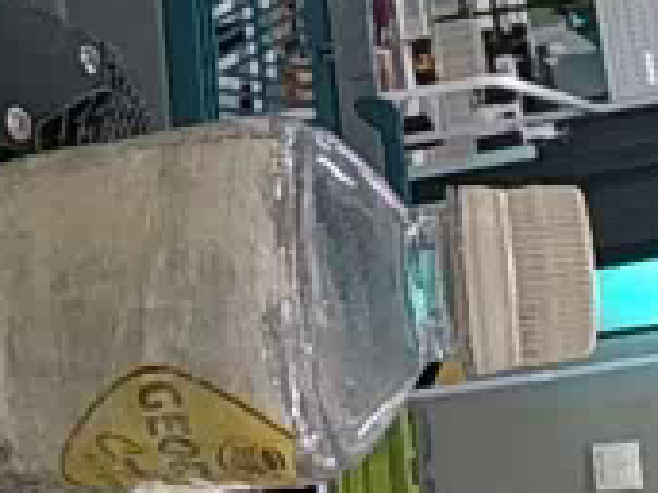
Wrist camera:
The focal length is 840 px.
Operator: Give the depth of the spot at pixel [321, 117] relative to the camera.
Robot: 59.2 cm
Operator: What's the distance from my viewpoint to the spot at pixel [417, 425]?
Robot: 213.0 cm
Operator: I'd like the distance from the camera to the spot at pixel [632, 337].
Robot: 212.2 cm
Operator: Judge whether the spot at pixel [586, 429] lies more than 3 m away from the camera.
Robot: No
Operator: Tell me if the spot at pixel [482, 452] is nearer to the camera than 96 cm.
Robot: No
